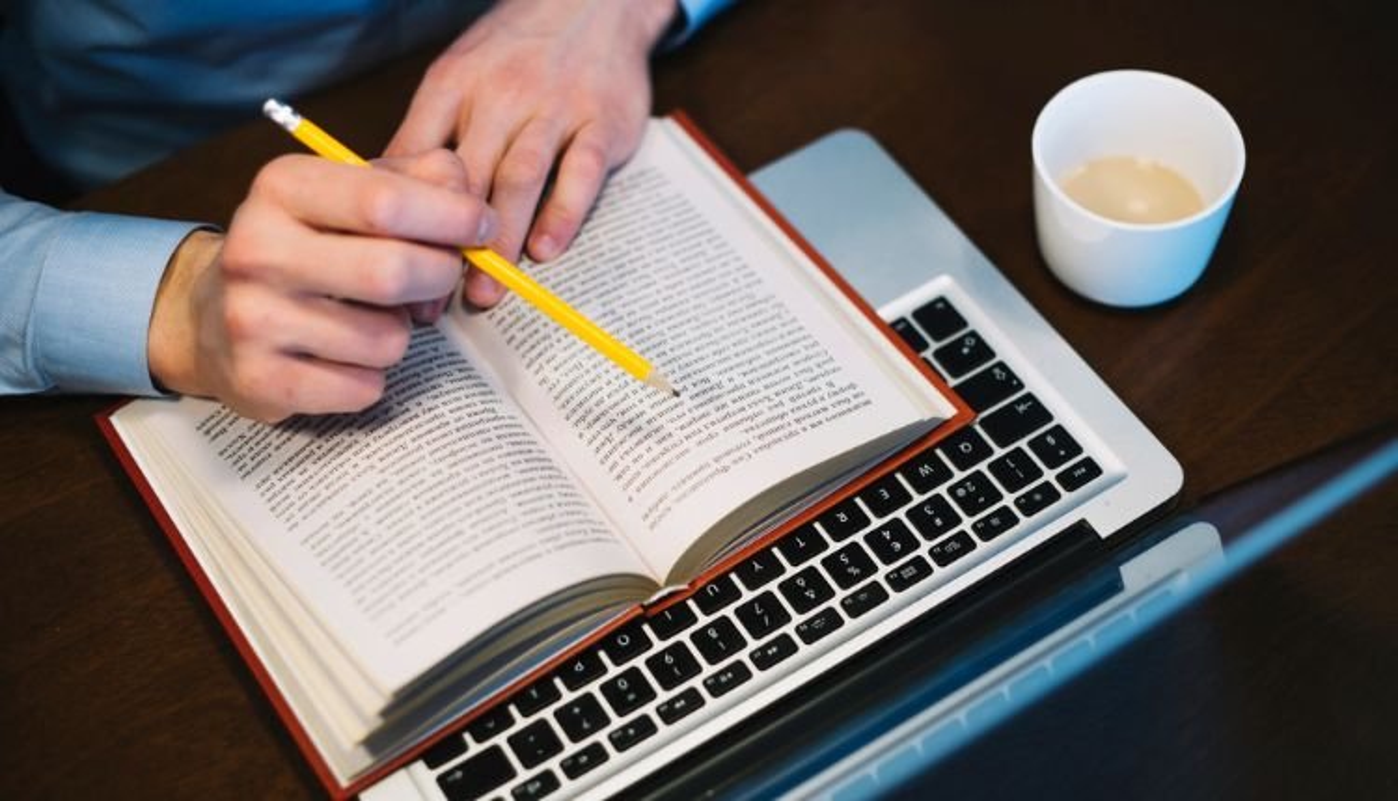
teleop here, will the white coffee cup fit between the pads at 0.06 meters open? Answer in JSON. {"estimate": false}
Looking at the yellow pencil, how wide is it, in metres? Answer in JSON. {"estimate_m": 0.007}
The yellow pencil — how long is it, in metres? Answer in JSON. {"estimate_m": 0.182}
Depth to the yellow pencil, please. I need it in metres. Answer in JSON. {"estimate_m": 0.735}
